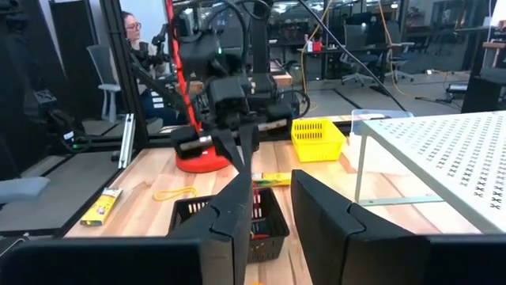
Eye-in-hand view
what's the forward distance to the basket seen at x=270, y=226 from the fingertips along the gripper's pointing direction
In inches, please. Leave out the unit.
9
